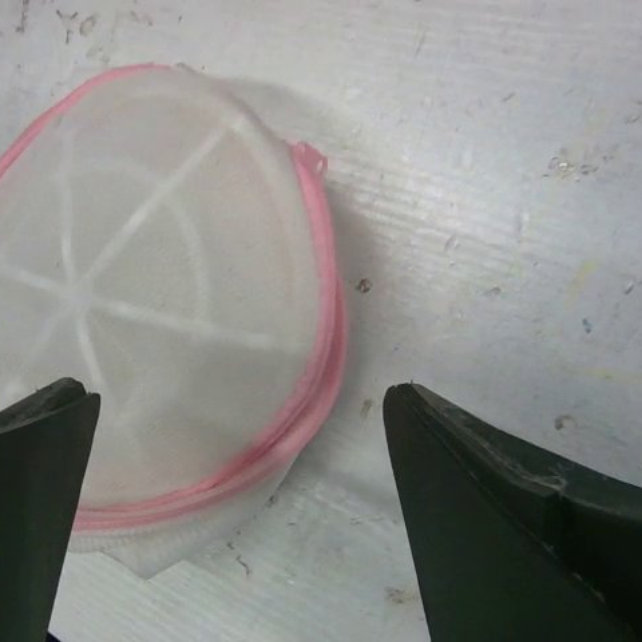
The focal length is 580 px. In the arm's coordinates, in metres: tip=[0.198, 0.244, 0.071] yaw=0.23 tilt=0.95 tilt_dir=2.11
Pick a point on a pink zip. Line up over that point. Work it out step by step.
Pink zip: pixel (323, 241)
Where the gripper would land: (269, 383)
Offset right in the picture ≈ 0.014 m
Offset up in the picture ≈ 0.043 m
Picture right, in the arm's axes = (cos(yaw), sin(yaw)) = (cos(0.23), sin(0.23)) = (0.974, 0.228)
Picture up, in the arm's axes = (-sin(yaw), cos(yaw)) = (-0.228, 0.974)
Move = offset right * picture right + offset up * picture up = 0.014 * (0.974, 0.228) + 0.043 * (-0.228, 0.974) = (0.004, 0.045) m
Target = tip + move = (0.198, 0.244) + (0.004, 0.045) = (0.202, 0.289) m
Length of the move = sqrt(0.004^2 + 0.045^2) = 0.045 m
Already lined up (within 0.02 m)? 0.045 >= 0.02, so no
